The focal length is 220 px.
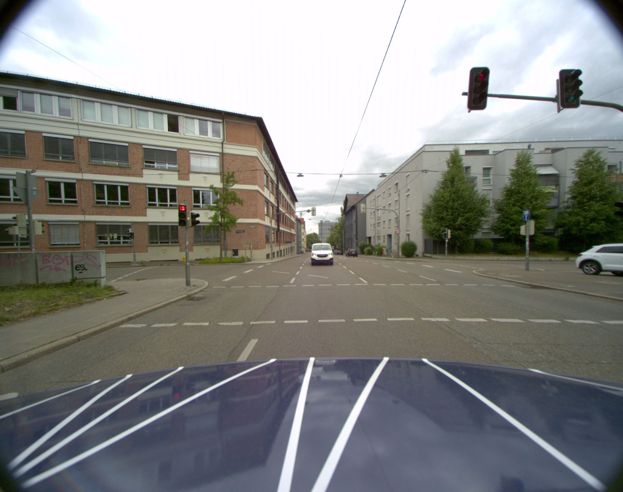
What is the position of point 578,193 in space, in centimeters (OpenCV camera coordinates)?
(2758, -566, 2270)

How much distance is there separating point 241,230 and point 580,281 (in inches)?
963

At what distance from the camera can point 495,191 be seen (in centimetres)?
2757

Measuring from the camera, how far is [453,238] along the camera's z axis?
23.2 meters

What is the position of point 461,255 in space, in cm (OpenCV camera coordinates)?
(1608, 74, 2364)

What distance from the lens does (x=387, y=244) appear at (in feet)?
131

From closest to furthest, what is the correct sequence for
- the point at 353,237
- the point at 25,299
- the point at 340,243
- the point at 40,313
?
the point at 40,313
the point at 25,299
the point at 353,237
the point at 340,243

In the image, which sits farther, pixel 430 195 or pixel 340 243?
pixel 340 243

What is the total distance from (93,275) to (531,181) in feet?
112

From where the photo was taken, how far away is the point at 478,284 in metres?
9.40

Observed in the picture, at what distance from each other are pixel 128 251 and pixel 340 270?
20.2 meters

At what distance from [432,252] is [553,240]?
39.1 ft

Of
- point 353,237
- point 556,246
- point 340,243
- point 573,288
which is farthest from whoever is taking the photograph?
point 340,243

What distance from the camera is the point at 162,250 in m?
21.5

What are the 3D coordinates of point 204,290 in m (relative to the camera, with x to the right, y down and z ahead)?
(-4.26, 1.65, 8.62)

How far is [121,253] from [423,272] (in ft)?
84.1

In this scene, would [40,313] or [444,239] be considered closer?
[40,313]

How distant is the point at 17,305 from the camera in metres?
5.50

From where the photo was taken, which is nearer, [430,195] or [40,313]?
[40,313]

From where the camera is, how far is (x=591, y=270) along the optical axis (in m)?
11.0

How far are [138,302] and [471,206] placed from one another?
26.3 metres

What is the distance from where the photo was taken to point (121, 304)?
648cm

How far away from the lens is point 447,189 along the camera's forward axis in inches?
917
